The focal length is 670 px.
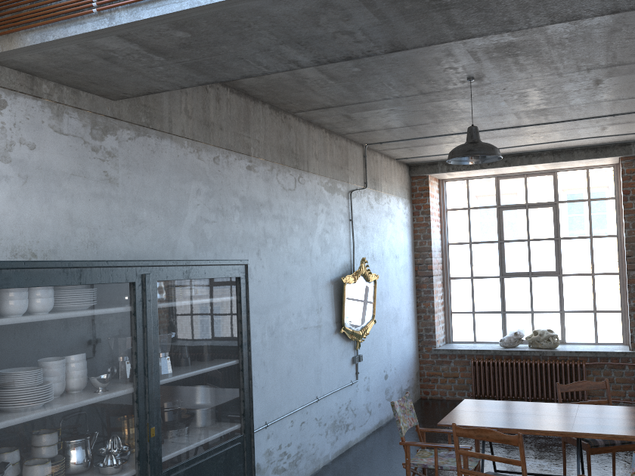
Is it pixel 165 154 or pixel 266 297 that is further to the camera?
pixel 266 297

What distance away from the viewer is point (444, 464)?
19.1 ft

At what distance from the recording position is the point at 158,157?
5.07 m

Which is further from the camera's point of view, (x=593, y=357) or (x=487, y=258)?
(x=487, y=258)

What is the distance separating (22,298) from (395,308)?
750 cm

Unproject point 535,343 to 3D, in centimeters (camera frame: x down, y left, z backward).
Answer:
(166, -343, -1052)

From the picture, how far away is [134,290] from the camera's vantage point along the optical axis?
387cm

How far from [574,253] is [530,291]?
94 cm

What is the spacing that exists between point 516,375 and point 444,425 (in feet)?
17.5

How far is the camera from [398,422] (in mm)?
5905

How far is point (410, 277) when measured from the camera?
11.0 metres

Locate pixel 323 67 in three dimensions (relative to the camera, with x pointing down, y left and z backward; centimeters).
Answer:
(-143, -5, -565)

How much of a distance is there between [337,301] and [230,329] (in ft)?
11.1

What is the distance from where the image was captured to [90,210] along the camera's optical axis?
439cm

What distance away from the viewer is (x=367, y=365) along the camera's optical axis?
8.90 m

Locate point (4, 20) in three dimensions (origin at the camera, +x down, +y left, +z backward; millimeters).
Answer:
(-1146, 1649, -3550)

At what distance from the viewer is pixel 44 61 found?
377cm

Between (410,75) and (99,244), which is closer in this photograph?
(99,244)

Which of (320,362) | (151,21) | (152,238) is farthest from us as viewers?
(320,362)

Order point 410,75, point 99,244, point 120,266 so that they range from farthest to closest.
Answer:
point 410,75
point 99,244
point 120,266

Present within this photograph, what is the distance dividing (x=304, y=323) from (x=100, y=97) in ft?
11.6

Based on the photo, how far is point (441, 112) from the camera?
749cm

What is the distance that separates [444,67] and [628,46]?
1.46 meters
